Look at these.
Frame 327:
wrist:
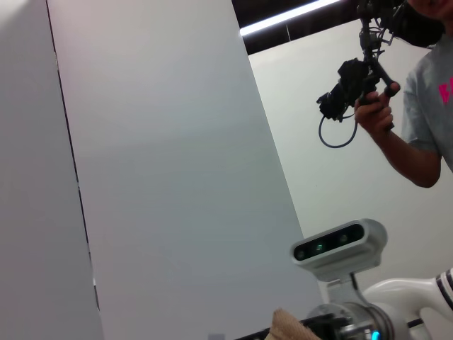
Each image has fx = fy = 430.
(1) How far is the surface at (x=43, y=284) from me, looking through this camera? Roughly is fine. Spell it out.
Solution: Seven hundred thirty-two millimetres.
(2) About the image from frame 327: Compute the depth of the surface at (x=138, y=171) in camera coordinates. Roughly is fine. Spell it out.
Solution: Nine hundred millimetres.
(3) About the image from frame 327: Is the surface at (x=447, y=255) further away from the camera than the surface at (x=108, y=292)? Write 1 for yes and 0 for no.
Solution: 1
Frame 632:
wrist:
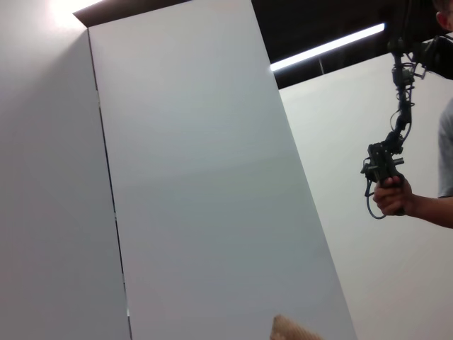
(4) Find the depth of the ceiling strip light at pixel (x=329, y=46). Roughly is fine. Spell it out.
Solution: Four thousand two hundred seventy-two millimetres.
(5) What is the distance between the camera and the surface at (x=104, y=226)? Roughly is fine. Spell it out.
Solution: Eight hundred ninety-nine millimetres.
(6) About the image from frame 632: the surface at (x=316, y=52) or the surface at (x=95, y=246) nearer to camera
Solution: The surface at (x=95, y=246).
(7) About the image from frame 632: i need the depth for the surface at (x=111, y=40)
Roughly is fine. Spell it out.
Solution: One thousand sixty-six millimetres.
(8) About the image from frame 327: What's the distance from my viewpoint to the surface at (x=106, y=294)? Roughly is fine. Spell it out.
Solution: Eight hundred fifty-five millimetres.
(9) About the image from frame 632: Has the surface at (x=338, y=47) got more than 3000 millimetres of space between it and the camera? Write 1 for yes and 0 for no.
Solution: 1
